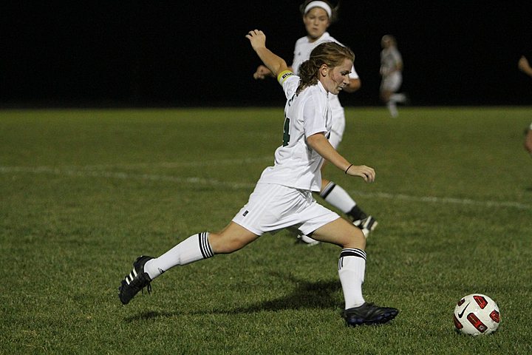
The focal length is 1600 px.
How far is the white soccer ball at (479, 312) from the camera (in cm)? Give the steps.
Edge pixels: (452, 316), (500, 316)
Actual size ≈ 27.3 cm
Size in the image = 500 - 452 = 48 px
Depth = focal length · actual size / size in the image = 1600 · 27.3 / 48 = 910.0 cm
